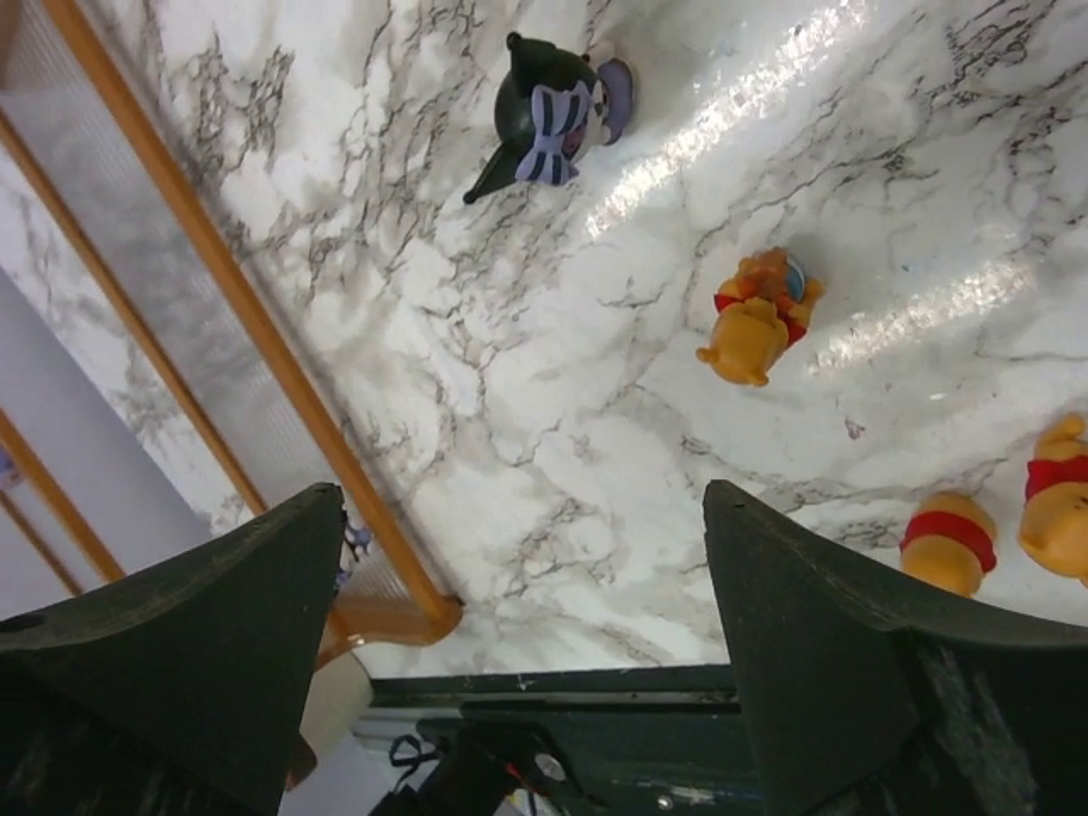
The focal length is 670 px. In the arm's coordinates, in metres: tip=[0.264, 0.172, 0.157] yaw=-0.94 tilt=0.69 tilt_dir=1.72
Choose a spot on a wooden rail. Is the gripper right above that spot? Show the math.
Wooden rail: at (130, 109)
Where the gripper would land: (700, 343)
Error right in the image ≈ -0.358 m
Error up in the image ≈ 0.042 m
Image right, in the arm's axes = (cos(yaw), sin(yaw)) = (cos(-0.94), sin(-0.94)) = (0.590, -0.808)
Image up, in the arm's axes = (-sin(yaw), cos(yaw)) = (0.808, 0.590)
Move = error right × image right + error up × image up = -0.358 × (0.590, -0.808) + 0.042 × (0.808, 0.590) = (-0.177, 0.314) m
New position = tip + move = (0.264, 0.172) + (-0.177, 0.314) = (0.087, 0.486) m
Distance to move = √((-0.177)² + 0.314²) = 0.360 m
Lined up (within 0.02 m)? 0.360 ≥ 0.02, so no
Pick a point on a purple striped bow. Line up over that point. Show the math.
Purple striped bow: at (561, 111)
Where the gripper would land: (700, 343)
Error right in the image ≈ -0.047 m
Error up in the image ≈ 0.066 m
Image right, in the arm's axes = (cos(yaw), sin(yaw)) = (cos(-0.94), sin(-0.94)) = (0.590, -0.808)
Image up, in the arm's axes = (-sin(yaw), cos(yaw)) = (0.808, 0.590)
Move = error right × image right + error up × image up = -0.047 × (0.590, -0.808) + 0.066 × (0.808, 0.590) = (0.026, 0.077) m
New position = tip + move = (0.264, 0.172) + (0.026, 0.077) = (0.290, 0.249) m
Distance to move = √(0.026² + 0.077²) = 0.081 m
Lined up before the move (within 0.02 m)? 0.081 ≥ 0.02, so no
